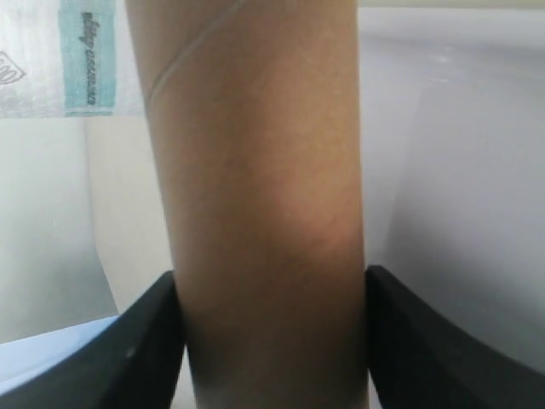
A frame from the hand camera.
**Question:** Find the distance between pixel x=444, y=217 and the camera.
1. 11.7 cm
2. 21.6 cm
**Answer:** 1

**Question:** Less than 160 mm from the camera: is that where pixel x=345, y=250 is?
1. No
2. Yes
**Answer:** 2

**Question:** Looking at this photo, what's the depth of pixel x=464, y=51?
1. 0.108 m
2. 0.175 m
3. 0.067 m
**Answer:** 1

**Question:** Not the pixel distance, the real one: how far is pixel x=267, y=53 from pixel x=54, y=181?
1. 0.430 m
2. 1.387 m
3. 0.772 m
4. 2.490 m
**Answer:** 3

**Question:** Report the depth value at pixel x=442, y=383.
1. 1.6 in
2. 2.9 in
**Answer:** 2

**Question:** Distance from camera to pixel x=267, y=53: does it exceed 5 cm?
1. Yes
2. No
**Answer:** 1

